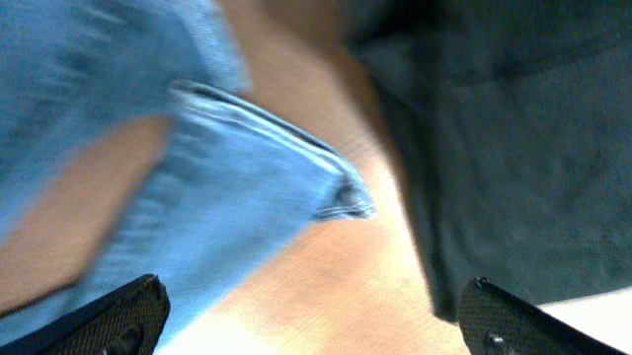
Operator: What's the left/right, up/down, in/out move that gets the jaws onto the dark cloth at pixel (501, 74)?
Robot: Right: 83 millimeters, then up: 54 millimeters, then forward: 76 millimeters.
